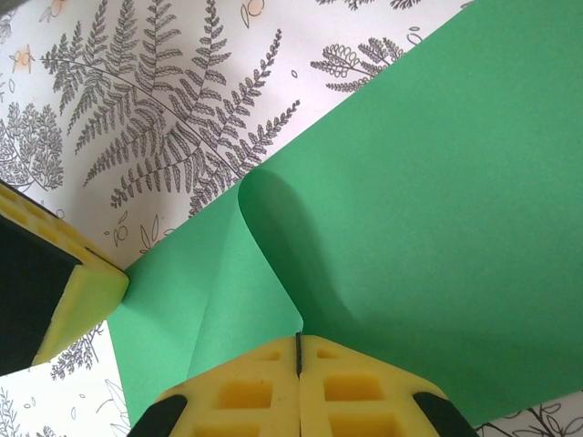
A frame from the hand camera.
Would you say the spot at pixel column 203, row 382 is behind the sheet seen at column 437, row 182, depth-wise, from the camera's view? No.
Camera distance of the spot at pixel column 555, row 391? 8.3 cm from the camera.
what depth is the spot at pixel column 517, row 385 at The camera is 8.6 cm from the spot at pixel column 517, row 385.
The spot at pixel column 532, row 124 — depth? The spot at pixel column 532, row 124 sits about 8.9 cm away.
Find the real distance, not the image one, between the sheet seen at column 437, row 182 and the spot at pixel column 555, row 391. About 5.7 cm, straight-line.
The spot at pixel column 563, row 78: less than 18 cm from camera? Yes.
